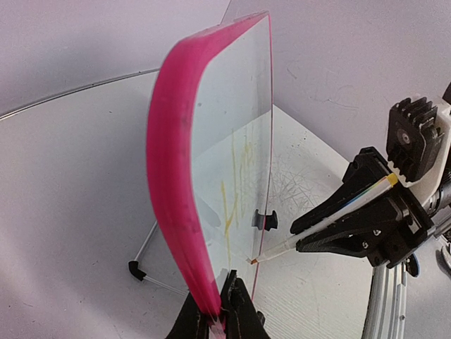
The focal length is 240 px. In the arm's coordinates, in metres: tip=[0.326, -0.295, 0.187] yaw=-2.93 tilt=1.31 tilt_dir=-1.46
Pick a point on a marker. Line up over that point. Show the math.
Marker: pixel (384, 185)
Spot straight below the gripper: (220, 286)
Offset right in the image: about 0.125 m
Offset up in the image: about 0.071 m
Image right, in the arm's axes = (cos(yaw), sin(yaw)) = (cos(-2.93), sin(-2.93)) = (-0.978, -0.210)
Image up, in the arm's axes = (-sin(yaw), cos(yaw)) = (0.210, -0.978)
Move = offset right * image right + offset up * image up = 0.125 * (-0.978, -0.210) + 0.071 * (0.210, -0.978) = (-0.107, -0.096) m
New position = tip + move = (0.326, -0.295) + (-0.107, -0.096) = (0.219, -0.391) m
Distance to move = sqrt((-0.107)^2 + (-0.096)^2) = 0.144 m
Lined up to begin with (within 0.02 m)? 0.144 >= 0.02, so no
